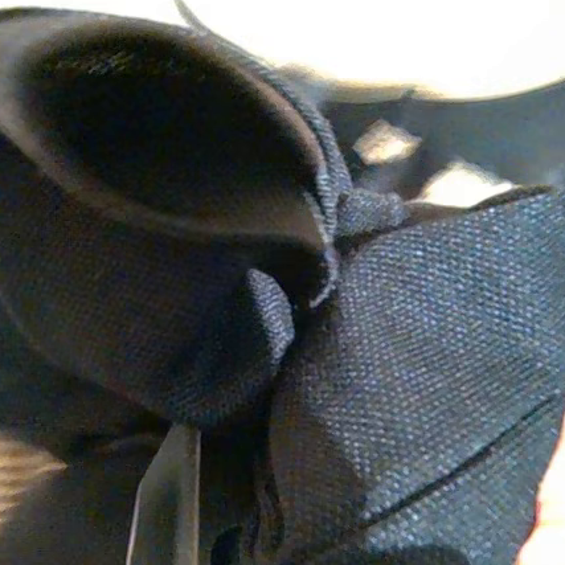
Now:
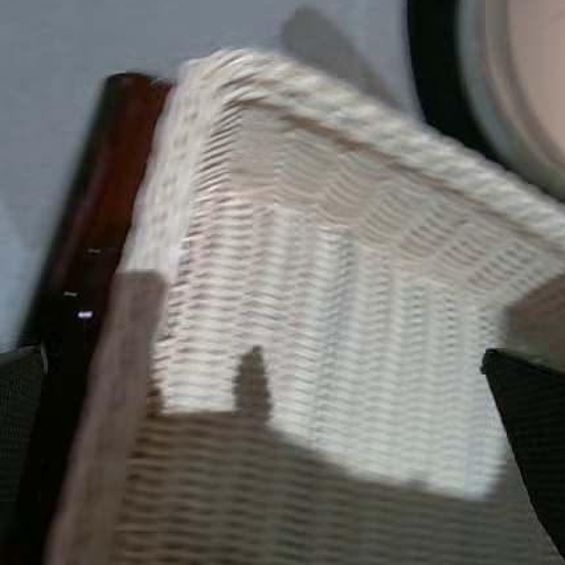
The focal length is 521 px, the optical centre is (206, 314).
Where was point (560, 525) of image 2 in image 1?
on the gripper
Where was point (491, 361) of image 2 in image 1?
on the gripper
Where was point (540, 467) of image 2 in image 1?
on the gripper
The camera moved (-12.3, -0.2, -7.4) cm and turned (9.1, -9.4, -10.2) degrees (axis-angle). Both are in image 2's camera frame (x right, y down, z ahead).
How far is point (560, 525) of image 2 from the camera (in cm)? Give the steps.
In image 1: it moves with the camera, so can't triangulate
Estimated depth ≈ 8.8 cm
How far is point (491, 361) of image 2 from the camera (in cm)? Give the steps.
In image 1: it moves with the camera, so can't triangulate
Estimated depth ≈ 10.9 cm
